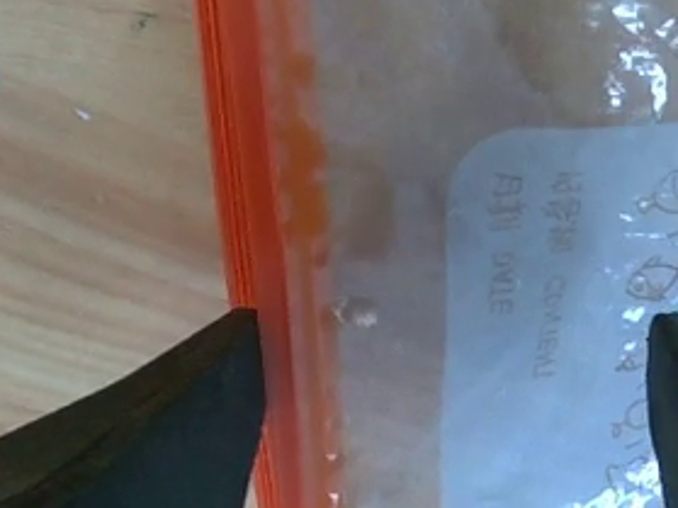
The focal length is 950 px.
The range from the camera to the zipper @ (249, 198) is 16.0 cm.
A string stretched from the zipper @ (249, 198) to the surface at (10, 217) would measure 3.7 cm.
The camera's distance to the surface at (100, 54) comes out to 14.8 cm.
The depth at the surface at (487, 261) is 17.1 cm.
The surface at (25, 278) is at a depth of 16.6 cm.
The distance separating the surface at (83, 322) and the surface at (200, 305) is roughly 2.0 cm.
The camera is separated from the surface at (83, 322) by 17.1 cm.
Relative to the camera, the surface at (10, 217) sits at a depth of 16.1 cm.
